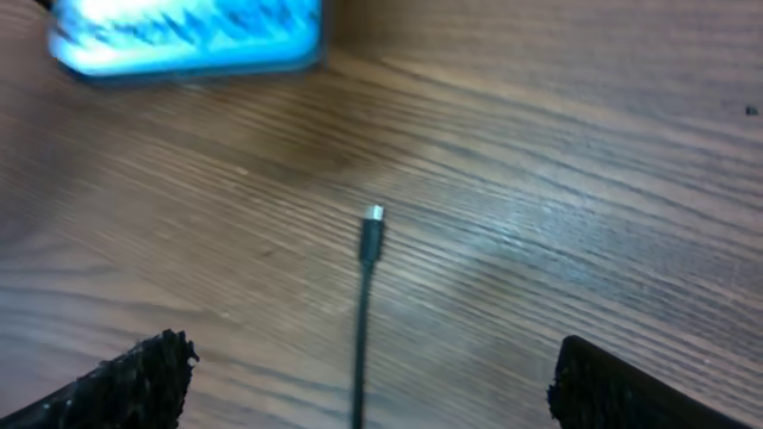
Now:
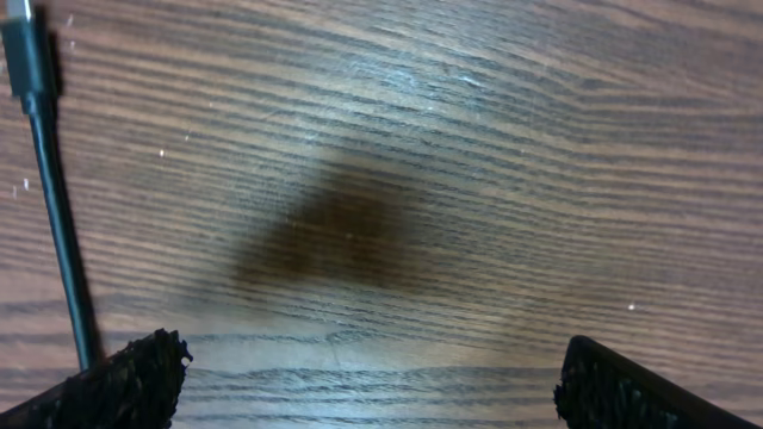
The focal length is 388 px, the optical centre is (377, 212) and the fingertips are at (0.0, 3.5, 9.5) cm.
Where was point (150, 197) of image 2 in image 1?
[413, 333]
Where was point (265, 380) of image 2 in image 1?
out of view
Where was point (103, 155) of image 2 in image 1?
[392, 300]
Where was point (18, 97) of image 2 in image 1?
[359, 260]
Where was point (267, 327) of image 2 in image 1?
out of view
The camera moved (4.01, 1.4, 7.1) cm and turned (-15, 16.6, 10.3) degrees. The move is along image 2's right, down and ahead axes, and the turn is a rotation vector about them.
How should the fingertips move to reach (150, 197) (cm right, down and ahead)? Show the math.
Match in image 1: (413, 333)
Lens distortion: small
With the camera's turn undone = (413, 333) rotated by (15, -16.6, -10.3) degrees = (312, 230)
Shift in x = 312 - 150 = 162 px
Pixels from centre = 312 - 377 = -65 px
Depth = (focal length * move right - pixels from centre * move ahead) / shift = (388 * 4.01 - (-65) * 7.1) / 162 = (1555.88 - (-461.5)) / 162 = 2017.38 / 162 = 12.5 cm
Right of the camera = (x - centre x) * depth / focal length = (150 - 377) * 12.5 / 388 = -7.3 cm
Down from the camera = (y - centre y) * depth / focal length = (197 - 212) * 12.5 / 388 = -0.5 cm
Offset = (right, down, depth) - fingertips = (-7.3, -0.5, 12.5) - (0.0, 3.5, 9.5) = (-7.3, -4.0, 3.0) cm
Between the fingers? no
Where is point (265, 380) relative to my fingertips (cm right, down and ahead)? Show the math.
Match in image 1: out of view, so can't triangulate
Depth ~ 12.8 cm
Right of the camera = (x - centre x) * depth / focal length = (265 - 377) * 12.8 / 388 = -3.7 cm
Down from the camera = (y - centre y) * depth / focal length = (380 - 212) * 12.8 / 388 = 5.5 cm
Offset = (right, down, depth) - fingertips = (-3.7, 5.5, 12.8) - (0.0, 3.5, 9.5) = (-3.7, 2.0, 3.3) cm
Between the fingers? no
